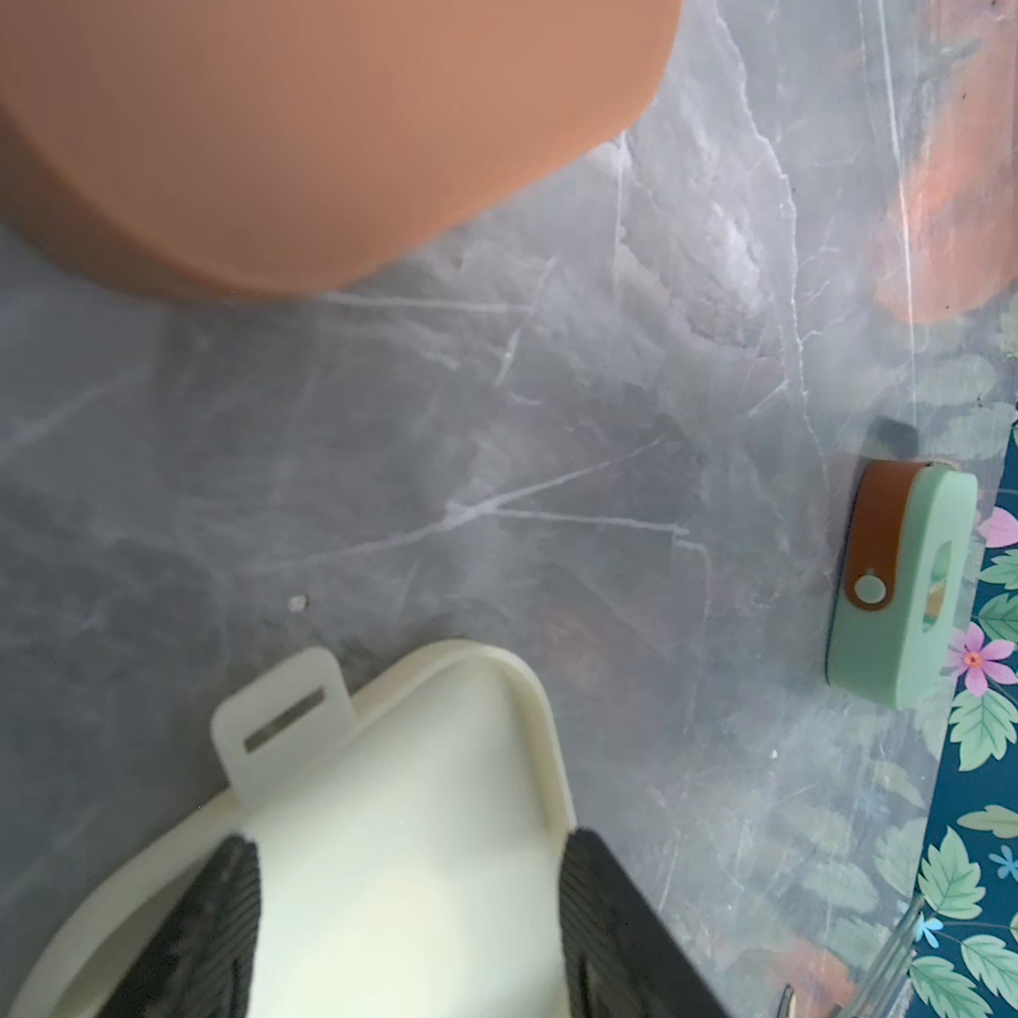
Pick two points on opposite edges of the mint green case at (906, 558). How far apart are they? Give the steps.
Actual span ≈ 10.1 cm
Edges: (875, 701), (927, 466)
Apparent span = √((927 − 875)² + (701 − 466)²) = 241 px
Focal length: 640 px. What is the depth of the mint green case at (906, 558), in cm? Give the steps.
Distance from the camera = focal length × actual span / apparent span = 640 × 10.1 / 241 = 26.8 cm
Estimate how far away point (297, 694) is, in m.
0.11
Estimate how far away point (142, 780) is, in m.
0.09
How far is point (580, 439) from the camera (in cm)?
14.7
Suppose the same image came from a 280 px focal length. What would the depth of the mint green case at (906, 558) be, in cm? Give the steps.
Distance from the camera = focal length × actual span / apparent span = 280 × 10.1 / 241 = 11.7 cm
